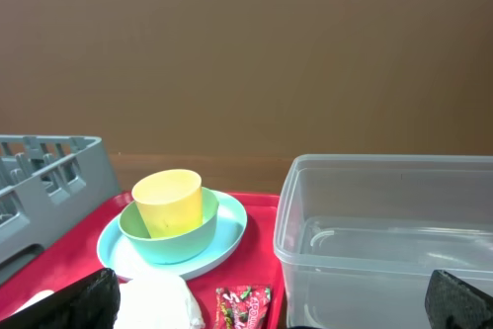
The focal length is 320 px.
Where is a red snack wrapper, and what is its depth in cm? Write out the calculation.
Position in the image: (243, 300)
Endpoints: (216, 315), (265, 315)
Size in pixels = 265 - 216 = 49 px
Actual size ≈ 4.5 cm
Depth = focal length × actual size / size in pixels = 320 × 4.5 / 49 = 29.4 cm
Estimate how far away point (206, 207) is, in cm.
37.7
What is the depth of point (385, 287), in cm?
23.4
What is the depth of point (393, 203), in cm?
38.6
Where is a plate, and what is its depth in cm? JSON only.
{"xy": [119, 257], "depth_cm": 38.1}
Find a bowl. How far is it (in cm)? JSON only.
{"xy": [162, 250], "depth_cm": 34.0}
